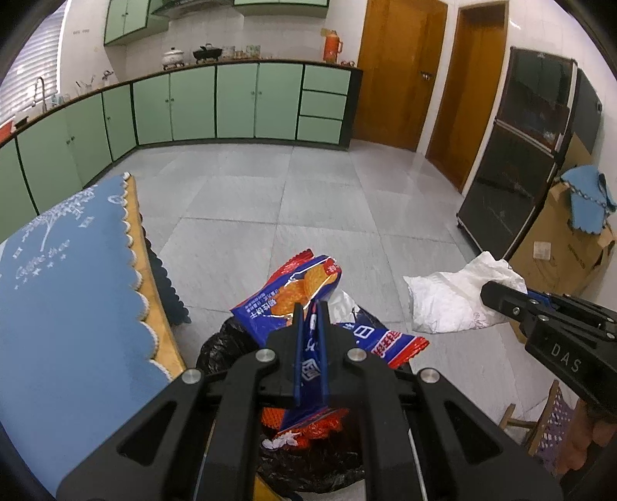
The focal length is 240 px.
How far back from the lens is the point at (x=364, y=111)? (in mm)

2177

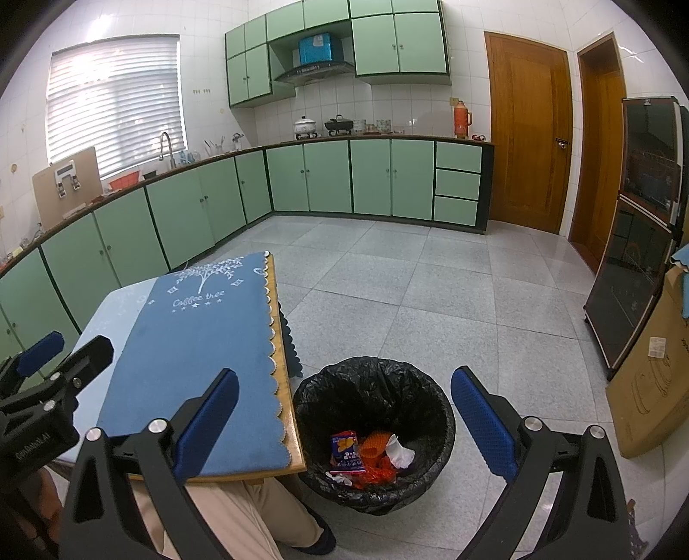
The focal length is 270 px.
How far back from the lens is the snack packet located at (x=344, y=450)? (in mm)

554

